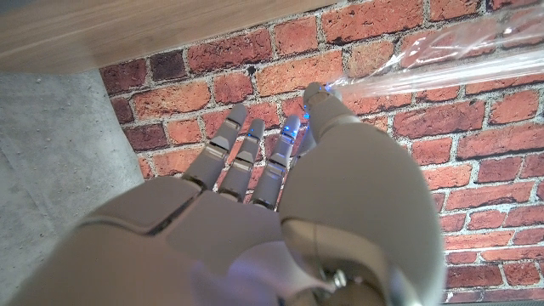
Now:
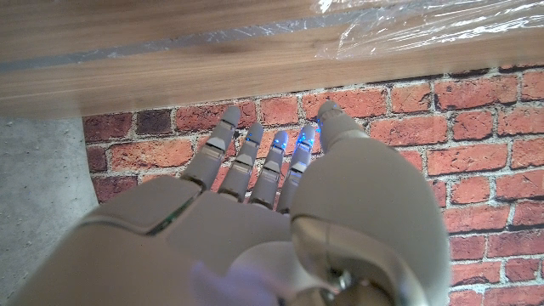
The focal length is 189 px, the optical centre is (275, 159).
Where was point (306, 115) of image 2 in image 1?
[326, 37]
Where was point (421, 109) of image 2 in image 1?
[467, 12]
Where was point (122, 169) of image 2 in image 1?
[148, 118]
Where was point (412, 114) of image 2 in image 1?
[455, 20]
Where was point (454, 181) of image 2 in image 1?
[496, 99]
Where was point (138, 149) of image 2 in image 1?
[158, 96]
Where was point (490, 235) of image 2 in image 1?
[528, 155]
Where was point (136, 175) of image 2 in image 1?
[161, 122]
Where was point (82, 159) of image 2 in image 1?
[110, 113]
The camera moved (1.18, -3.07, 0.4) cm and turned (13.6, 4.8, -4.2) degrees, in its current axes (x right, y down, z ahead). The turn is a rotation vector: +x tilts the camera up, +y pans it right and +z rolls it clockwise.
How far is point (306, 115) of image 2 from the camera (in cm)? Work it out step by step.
In image 1: (326, 37)
Lens distortion: small, but non-square pixels can throw off triangulation
Depth by eye ≈ 42.9 cm
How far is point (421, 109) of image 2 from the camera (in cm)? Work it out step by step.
In image 1: (467, 12)
Lens distortion: small, but non-square pixels can throw off triangulation
Depth by eye ≈ 42.5 cm
